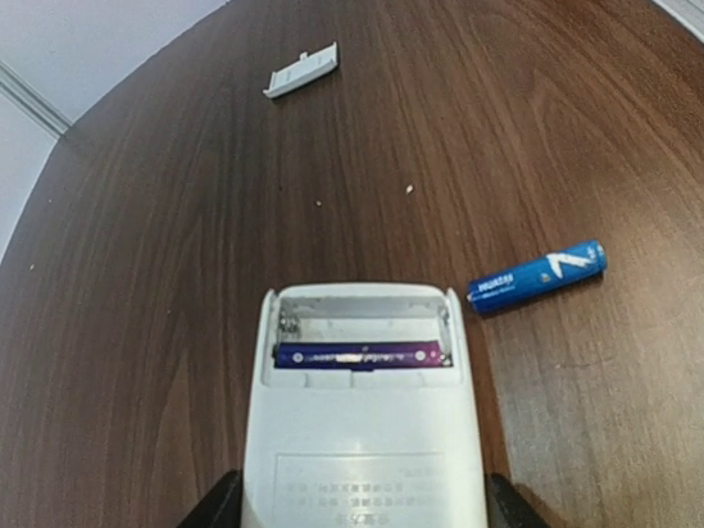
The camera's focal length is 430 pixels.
What is the depth value of point x=571, y=387 in millimetres? Leave out the unit.
Answer: 105
I'd like to know which is nearer the camera: point x=117, y=66 or point x=626, y=19.
Answer: point x=626, y=19
How far back from the lens is point x=682, y=359 in millimetres? Leave out the unit.
Answer: 92
